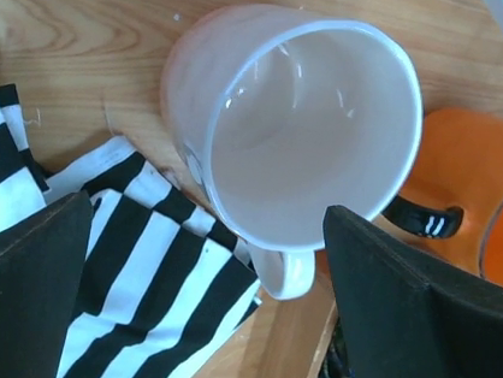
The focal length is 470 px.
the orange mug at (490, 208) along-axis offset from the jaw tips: 42 mm
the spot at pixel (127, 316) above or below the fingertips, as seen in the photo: Below
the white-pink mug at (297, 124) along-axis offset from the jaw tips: 93 mm
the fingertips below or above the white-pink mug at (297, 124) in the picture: Below
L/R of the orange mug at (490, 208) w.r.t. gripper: Right
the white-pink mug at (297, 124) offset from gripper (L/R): Right: 47 mm
